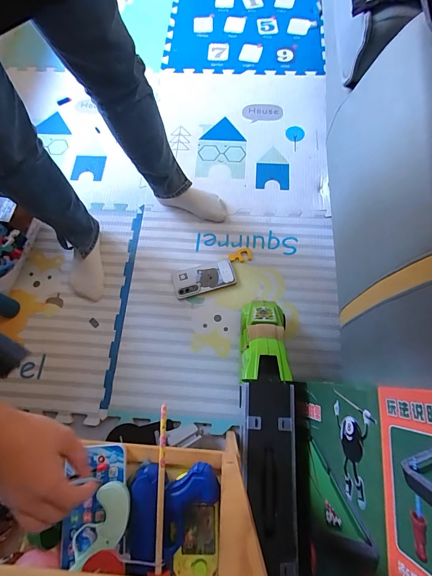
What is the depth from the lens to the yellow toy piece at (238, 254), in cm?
84.4
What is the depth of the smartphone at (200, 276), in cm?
82.2
